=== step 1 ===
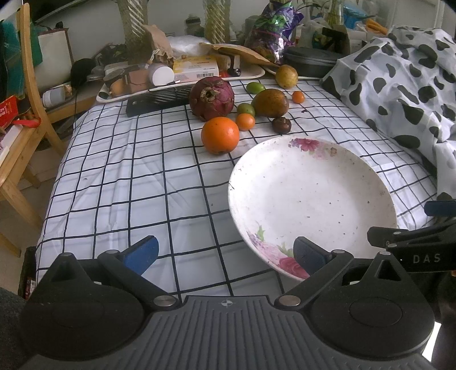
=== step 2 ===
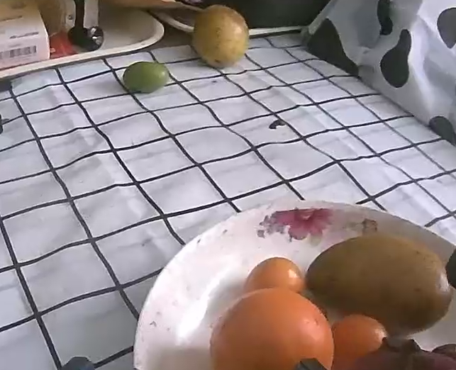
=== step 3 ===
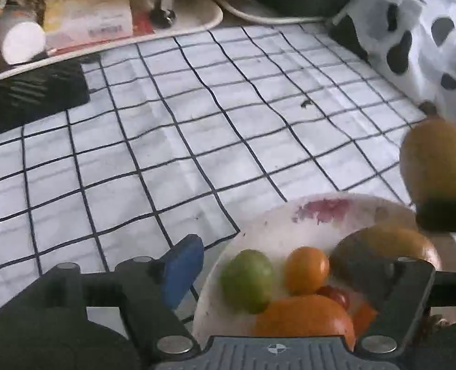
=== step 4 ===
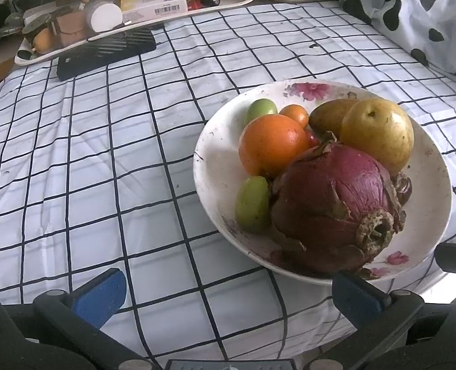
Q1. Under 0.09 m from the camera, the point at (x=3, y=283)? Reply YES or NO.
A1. NO

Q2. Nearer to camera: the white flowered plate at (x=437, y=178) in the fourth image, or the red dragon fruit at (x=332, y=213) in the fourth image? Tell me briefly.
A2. It's the red dragon fruit.

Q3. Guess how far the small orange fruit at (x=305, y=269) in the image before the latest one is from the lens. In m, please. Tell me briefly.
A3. Its depth is about 0.196 m.

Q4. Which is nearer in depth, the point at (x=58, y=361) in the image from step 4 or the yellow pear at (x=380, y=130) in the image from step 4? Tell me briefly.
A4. Looks like the point at (x=58, y=361) in the image from step 4.

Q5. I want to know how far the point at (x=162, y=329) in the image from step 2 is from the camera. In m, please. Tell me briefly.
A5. 0.226 m or so.

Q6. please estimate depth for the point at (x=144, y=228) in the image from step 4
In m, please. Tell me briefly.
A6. I'd estimate 0.237 m.

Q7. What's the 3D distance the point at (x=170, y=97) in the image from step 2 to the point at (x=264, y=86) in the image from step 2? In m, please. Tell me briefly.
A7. Around 0.088 m.

